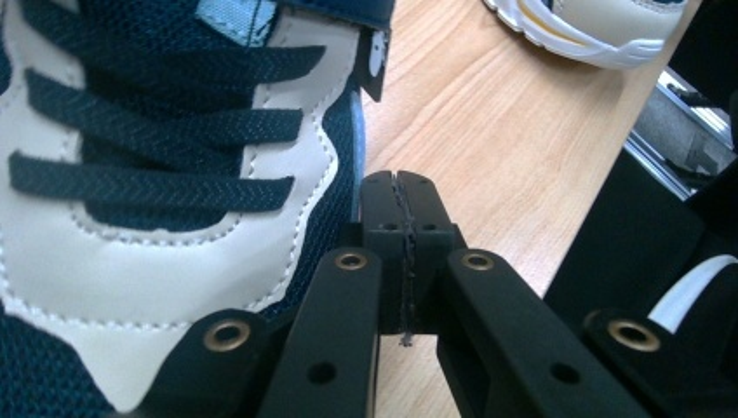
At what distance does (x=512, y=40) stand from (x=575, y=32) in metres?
0.032

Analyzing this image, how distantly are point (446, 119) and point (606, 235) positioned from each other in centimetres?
19.4

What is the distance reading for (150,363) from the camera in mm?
100

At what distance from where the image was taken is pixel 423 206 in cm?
9.7

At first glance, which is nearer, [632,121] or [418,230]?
[418,230]

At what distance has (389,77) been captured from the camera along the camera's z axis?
0.170 metres

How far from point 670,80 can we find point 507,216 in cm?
182.9

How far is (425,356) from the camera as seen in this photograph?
0.131 metres

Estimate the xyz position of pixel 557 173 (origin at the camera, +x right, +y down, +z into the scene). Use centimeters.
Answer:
(9.2, -1.7, 18.2)

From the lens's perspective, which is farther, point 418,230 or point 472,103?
point 472,103

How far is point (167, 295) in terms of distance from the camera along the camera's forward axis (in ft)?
0.331

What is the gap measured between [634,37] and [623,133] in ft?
0.173

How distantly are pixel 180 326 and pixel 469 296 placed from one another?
3.11 inches

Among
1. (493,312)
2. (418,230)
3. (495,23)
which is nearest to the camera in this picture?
(493,312)

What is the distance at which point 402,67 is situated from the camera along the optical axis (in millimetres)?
175

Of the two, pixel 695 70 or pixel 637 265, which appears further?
pixel 695 70

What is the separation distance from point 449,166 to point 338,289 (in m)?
0.108

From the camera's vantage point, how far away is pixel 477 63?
0.628 feet

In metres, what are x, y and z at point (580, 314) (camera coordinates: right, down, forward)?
(0.145, 0.072, 0.254)

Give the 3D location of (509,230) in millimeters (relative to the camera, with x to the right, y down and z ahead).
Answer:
(61, 10, 161)

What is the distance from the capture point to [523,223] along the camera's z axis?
6.47 inches

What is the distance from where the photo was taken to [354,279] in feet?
0.234

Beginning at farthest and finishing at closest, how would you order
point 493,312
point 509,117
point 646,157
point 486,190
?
point 646,157
point 509,117
point 486,190
point 493,312
